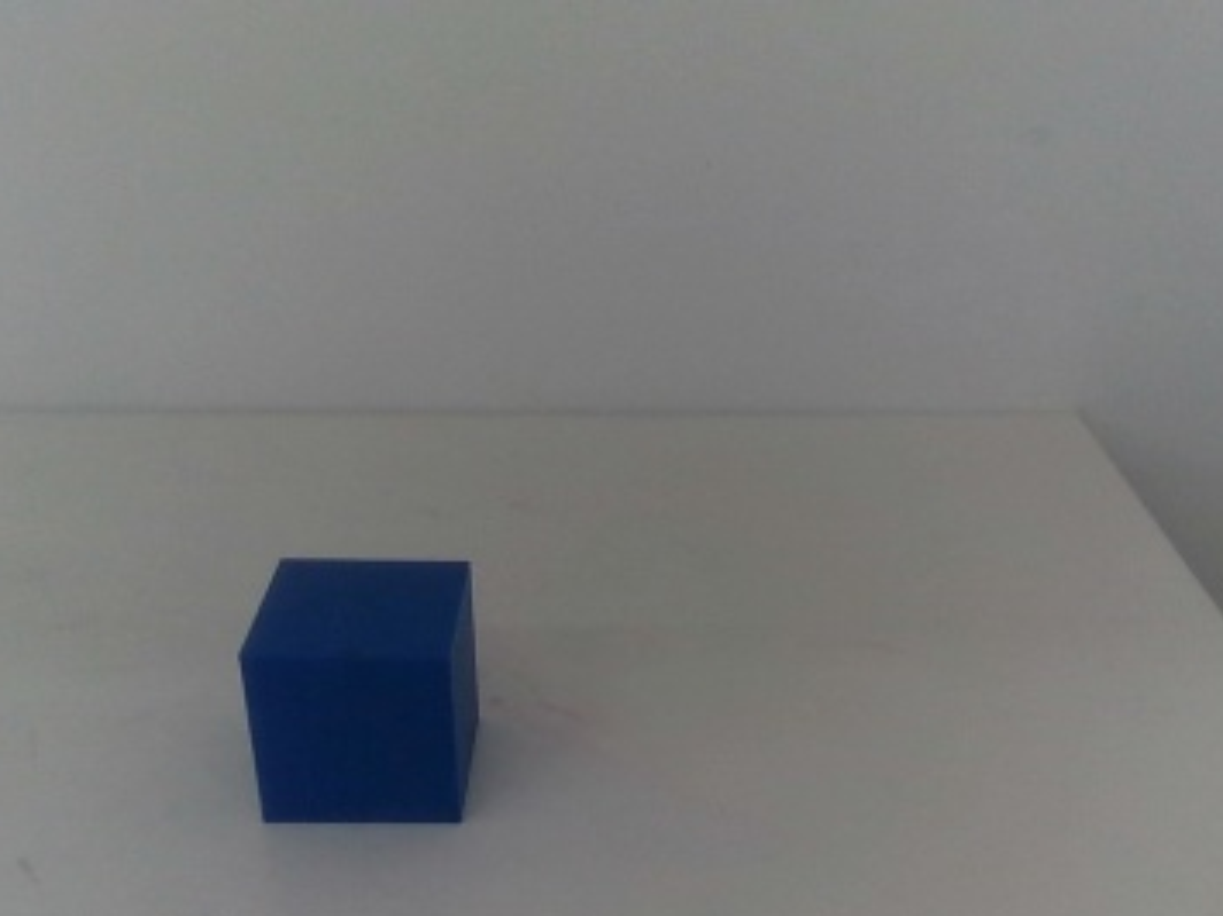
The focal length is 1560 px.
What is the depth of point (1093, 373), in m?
0.666
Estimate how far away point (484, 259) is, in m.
0.633
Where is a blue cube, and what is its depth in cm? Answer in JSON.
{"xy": [366, 690], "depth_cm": 38.6}
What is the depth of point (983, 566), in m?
0.547
